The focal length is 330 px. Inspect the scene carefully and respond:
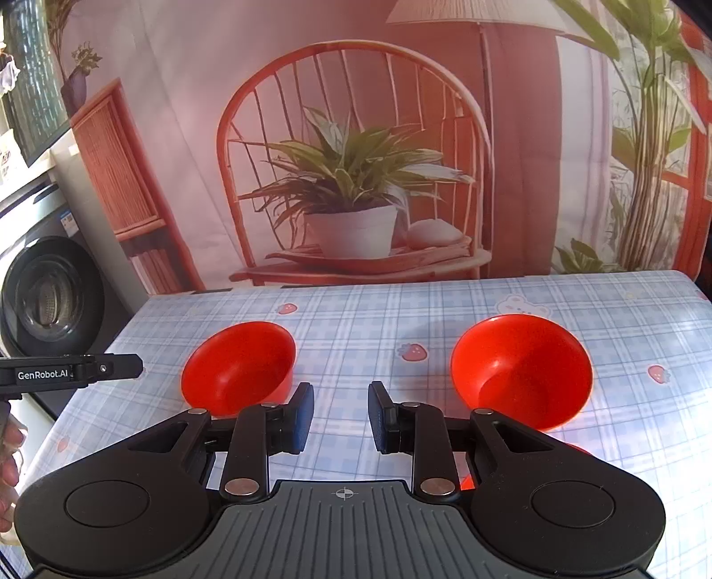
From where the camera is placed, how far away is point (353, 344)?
359mm

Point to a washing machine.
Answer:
(45,294)

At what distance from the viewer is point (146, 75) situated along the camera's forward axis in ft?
1.199

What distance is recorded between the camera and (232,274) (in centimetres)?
61.4

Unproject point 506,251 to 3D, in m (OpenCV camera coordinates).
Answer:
(0.272, -0.097, 0.497)

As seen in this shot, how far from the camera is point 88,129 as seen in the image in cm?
42.9

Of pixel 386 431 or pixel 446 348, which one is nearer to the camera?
pixel 386 431

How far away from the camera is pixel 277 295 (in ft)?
1.543

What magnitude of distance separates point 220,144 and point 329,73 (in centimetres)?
20.0

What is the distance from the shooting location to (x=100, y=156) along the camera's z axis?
1.541 ft

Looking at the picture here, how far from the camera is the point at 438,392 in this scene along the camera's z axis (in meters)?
0.286

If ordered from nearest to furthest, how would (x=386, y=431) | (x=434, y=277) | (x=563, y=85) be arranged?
(x=386, y=431)
(x=563, y=85)
(x=434, y=277)

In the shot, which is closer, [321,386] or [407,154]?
[321,386]

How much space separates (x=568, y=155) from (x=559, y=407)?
36.8 cm

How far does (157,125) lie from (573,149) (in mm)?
649

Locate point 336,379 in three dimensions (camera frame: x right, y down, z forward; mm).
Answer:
(-5, 68, 325)

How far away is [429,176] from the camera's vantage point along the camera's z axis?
43.4 centimetres

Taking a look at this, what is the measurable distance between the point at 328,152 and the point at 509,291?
30.7 centimetres
